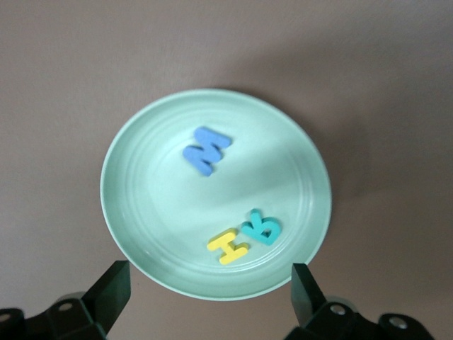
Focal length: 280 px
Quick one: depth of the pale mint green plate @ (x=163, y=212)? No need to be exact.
27 cm

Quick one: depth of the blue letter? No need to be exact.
24 cm

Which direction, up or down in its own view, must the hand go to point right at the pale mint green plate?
up

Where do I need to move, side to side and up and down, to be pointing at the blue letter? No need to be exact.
left by 1 cm, then up by 7 cm

